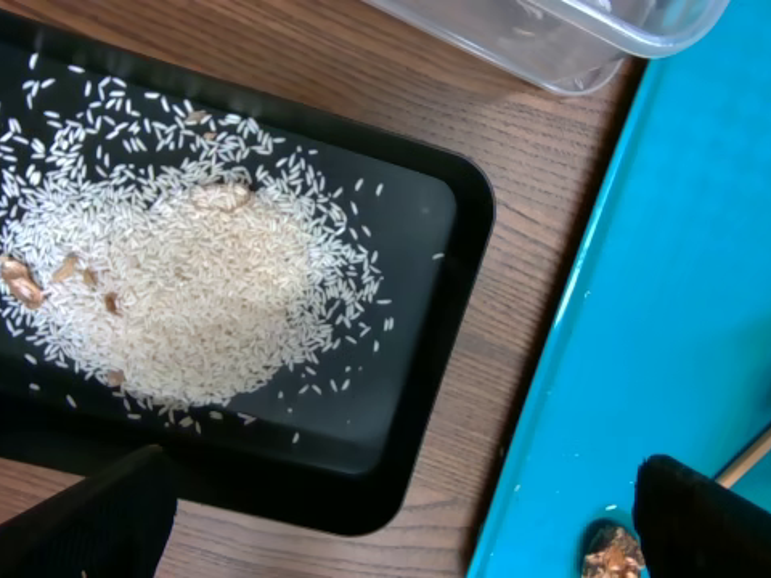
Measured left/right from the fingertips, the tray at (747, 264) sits one hundred eighty-one millimetres right.
